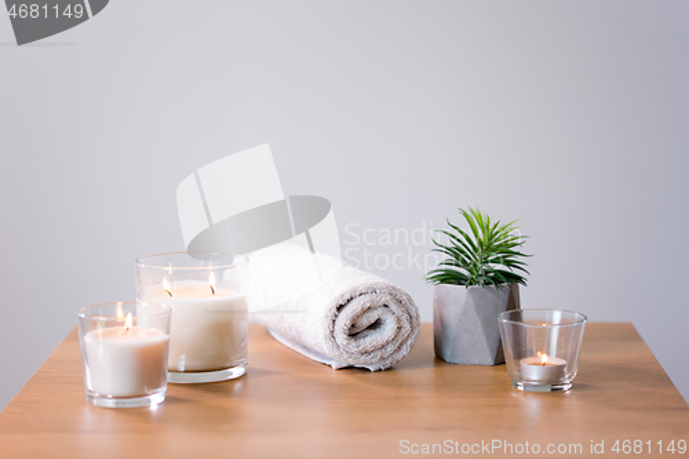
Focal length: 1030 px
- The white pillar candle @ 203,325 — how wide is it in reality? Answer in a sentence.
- Side to side, the width of the white pillar candle @ 203,325 is about 0.095 metres.
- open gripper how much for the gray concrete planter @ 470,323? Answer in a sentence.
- The width across the gray concrete planter @ 470,323 works out to 0.084 metres.
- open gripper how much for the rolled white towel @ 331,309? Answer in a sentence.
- Measured across, the rolled white towel @ 331,309 comes to 0.094 metres.
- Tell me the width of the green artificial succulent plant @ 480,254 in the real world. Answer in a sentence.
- A gripper closing on the green artificial succulent plant @ 480,254 needs an opening of about 0.102 metres.
